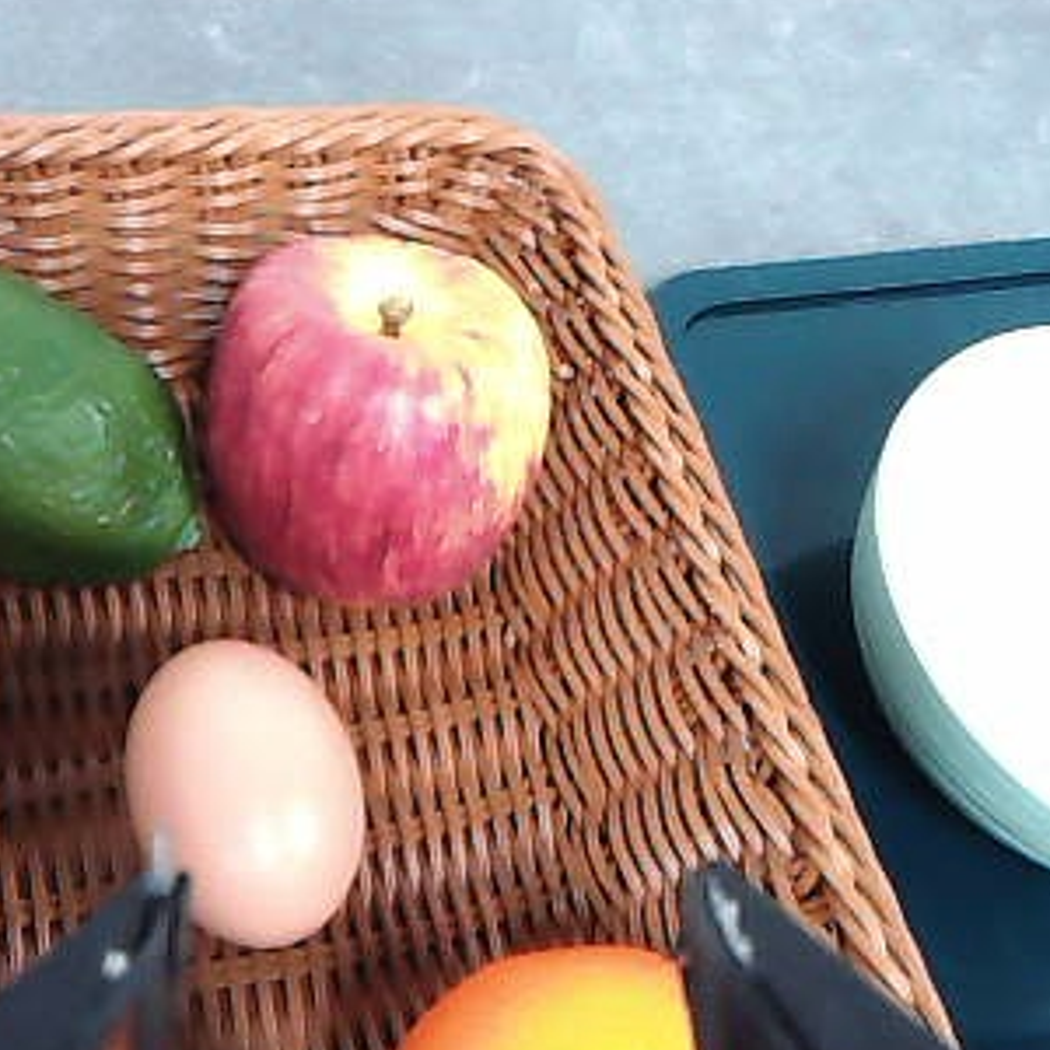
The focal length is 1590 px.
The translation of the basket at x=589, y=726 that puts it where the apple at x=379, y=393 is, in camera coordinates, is 4.3 cm to the left, 6.7 cm up and 4.1 cm back.
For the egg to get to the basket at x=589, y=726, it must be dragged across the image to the right.
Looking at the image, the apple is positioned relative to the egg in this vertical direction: up.
